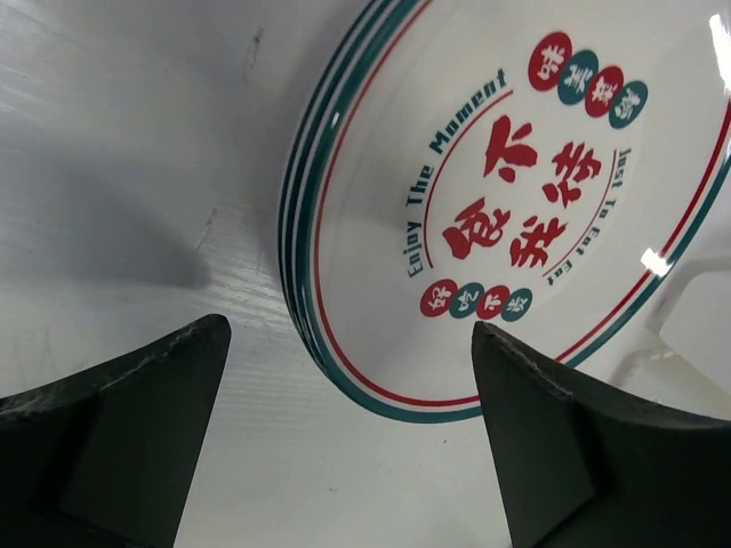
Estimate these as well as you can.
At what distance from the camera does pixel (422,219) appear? around 16.1 cm
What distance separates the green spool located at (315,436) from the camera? green spool not found
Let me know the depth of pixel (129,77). around 11.6 cm
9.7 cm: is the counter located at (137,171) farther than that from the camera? yes
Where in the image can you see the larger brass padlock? larger brass padlock not visible
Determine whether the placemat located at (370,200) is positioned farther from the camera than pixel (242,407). not found
